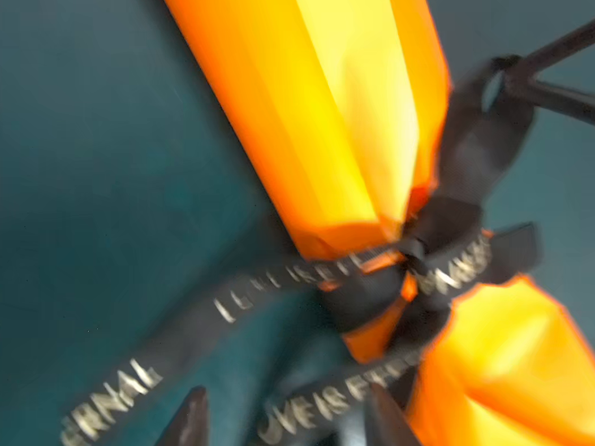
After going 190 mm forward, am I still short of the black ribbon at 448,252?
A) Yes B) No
B)
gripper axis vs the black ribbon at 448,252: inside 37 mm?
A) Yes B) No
B)
